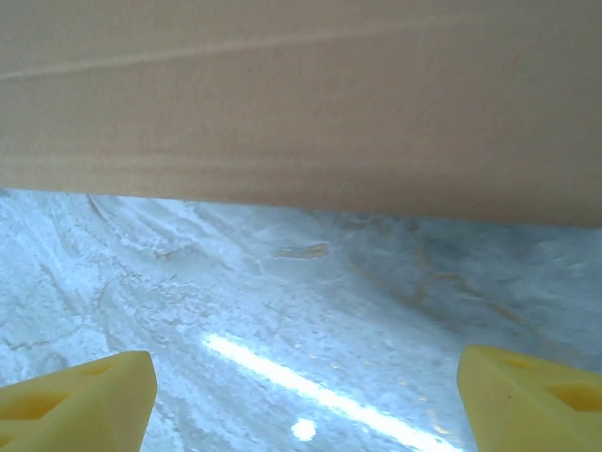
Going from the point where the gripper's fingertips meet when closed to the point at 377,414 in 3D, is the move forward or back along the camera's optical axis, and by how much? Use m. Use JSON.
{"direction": "forward", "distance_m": 0.056}

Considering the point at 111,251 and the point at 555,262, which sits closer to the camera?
the point at 555,262

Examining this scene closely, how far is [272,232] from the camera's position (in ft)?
0.567

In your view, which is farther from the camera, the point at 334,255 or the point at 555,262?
the point at 334,255

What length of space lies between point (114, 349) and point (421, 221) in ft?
0.587

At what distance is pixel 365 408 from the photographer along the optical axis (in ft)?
0.496

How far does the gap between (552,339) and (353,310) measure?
7.2cm

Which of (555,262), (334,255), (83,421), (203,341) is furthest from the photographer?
(203,341)

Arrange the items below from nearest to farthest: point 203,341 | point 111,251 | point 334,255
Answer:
point 334,255, point 203,341, point 111,251

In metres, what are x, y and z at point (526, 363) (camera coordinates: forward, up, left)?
(0.079, -0.030, -0.048)

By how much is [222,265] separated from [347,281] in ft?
0.209

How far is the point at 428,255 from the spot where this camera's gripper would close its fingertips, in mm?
76

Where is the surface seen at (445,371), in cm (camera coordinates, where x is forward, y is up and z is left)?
(14.1, -5.6, -5.5)

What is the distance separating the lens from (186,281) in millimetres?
189

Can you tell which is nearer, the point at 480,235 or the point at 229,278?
the point at 480,235

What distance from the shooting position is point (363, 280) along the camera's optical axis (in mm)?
155

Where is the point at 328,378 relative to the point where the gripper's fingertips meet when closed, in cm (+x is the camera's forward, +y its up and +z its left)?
(6.4, -3.0, -1.0)

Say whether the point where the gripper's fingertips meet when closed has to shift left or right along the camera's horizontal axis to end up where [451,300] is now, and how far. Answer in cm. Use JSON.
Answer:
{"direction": "right", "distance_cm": 5.7}

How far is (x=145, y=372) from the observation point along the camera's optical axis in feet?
0.296

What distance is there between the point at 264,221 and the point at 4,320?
8.07 inches

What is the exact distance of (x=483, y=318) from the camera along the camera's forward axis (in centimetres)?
13.7

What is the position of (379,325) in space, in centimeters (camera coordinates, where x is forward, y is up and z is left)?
(15.1, -4.1, -3.2)

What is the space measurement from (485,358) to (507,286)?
6.4 cm

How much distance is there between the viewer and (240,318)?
0.577 ft

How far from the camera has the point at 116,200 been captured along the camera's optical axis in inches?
8.32

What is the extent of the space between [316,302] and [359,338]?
0.94 inches

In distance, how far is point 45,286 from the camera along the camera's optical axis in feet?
0.755
